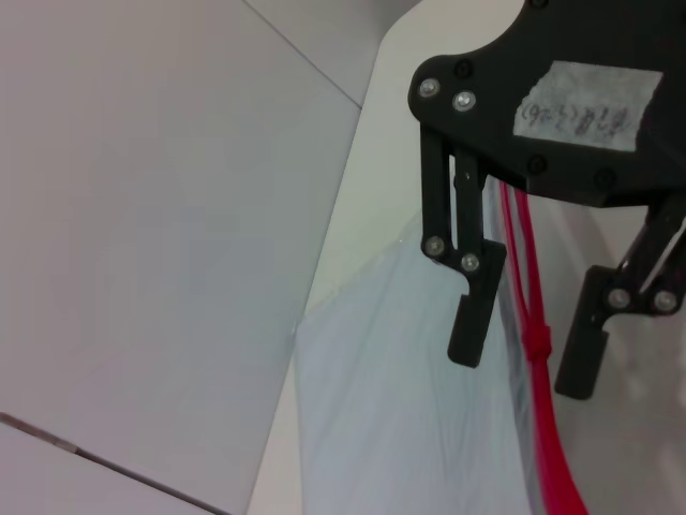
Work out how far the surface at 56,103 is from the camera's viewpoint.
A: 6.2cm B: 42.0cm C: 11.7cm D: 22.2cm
B: 42.0cm
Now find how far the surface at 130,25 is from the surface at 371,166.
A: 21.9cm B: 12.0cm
A: 21.9cm
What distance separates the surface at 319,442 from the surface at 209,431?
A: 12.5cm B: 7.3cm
B: 7.3cm
